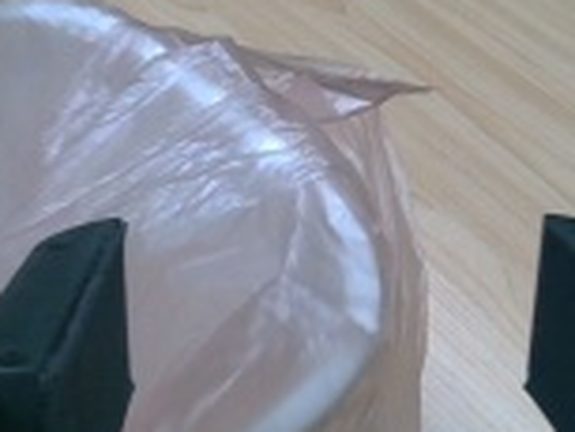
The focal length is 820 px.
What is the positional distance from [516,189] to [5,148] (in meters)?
0.256

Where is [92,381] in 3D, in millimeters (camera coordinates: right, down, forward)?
(-19, 16, 78)

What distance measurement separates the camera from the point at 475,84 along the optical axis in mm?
418

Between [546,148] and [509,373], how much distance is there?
12.8 cm

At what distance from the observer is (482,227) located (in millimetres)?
354

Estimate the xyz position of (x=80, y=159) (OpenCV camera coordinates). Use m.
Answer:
(-0.043, -0.012, 0.169)

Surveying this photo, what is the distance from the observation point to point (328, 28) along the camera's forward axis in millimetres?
442

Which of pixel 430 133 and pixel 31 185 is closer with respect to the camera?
pixel 31 185

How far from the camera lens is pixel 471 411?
29.6 cm

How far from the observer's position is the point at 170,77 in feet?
0.547

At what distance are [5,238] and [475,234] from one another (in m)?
0.228

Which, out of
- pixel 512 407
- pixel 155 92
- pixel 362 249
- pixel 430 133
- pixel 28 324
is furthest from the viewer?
pixel 430 133

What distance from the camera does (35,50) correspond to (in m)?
0.174

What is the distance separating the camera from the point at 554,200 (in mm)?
367

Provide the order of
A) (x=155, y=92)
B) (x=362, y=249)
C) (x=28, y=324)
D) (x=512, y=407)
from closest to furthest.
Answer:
(x=28, y=324), (x=362, y=249), (x=155, y=92), (x=512, y=407)

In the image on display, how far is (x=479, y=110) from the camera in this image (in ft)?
1.324

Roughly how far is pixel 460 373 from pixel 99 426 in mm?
243

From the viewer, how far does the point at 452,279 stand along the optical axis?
0.334 m

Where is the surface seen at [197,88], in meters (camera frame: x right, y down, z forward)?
(-0.018, -0.026, 0.164)

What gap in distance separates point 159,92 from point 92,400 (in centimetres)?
9.8

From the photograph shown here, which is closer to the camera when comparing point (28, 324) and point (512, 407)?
point (28, 324)

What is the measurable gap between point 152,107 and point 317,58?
0.882 ft

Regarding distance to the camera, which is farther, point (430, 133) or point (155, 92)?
point (430, 133)
